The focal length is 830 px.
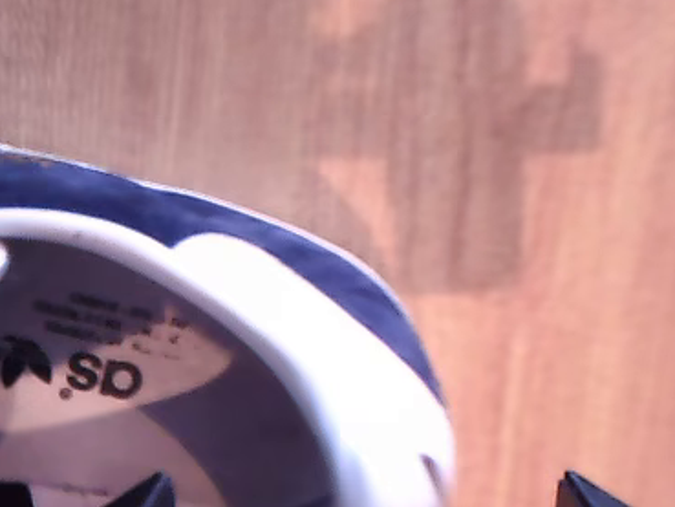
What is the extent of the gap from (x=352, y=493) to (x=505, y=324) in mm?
95

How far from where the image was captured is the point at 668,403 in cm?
21.4

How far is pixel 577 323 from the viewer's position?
0.21 metres

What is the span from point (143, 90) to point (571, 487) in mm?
143

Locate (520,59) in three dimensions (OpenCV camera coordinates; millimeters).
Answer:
(45, -47, 208)

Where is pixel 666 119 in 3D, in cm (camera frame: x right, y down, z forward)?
(8.1, -3.3, 20.8)

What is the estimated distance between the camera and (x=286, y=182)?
21.1 centimetres

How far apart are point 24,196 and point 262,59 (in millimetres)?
88

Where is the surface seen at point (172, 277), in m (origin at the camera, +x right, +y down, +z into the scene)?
(-0.027, 0.004, 0.139)

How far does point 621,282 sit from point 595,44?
0.194 feet

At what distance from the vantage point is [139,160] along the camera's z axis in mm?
211

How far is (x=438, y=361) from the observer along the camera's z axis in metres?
0.21

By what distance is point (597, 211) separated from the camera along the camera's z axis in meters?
0.21

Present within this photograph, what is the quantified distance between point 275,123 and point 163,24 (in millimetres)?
36

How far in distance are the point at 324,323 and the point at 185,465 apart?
0.182ft

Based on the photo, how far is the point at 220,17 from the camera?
0.686ft

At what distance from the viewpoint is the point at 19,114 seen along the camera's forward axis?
211 mm

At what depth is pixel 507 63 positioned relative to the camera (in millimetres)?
208
